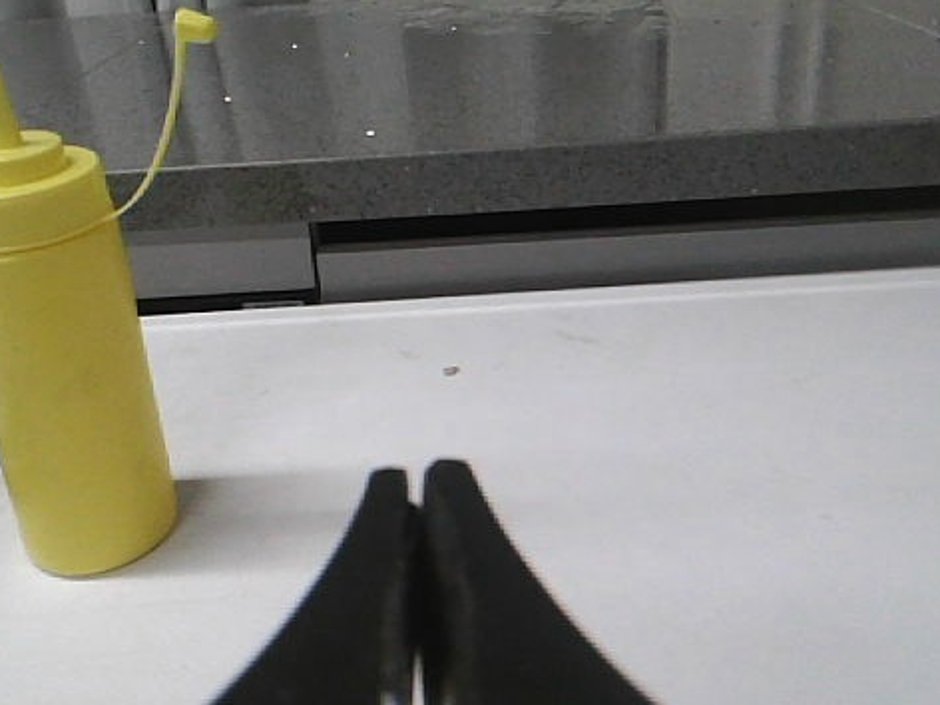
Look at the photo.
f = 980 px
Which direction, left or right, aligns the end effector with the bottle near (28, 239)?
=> left
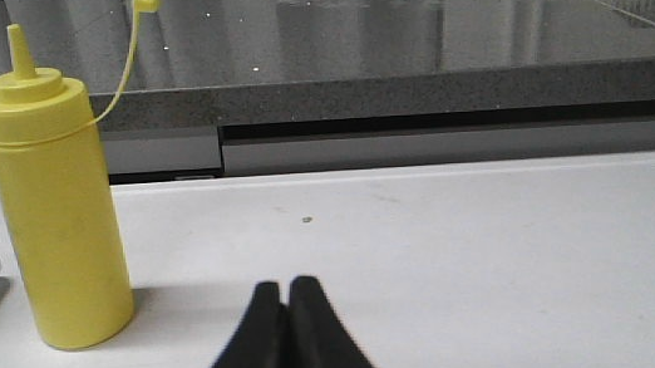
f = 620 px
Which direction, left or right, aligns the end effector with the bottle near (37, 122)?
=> left
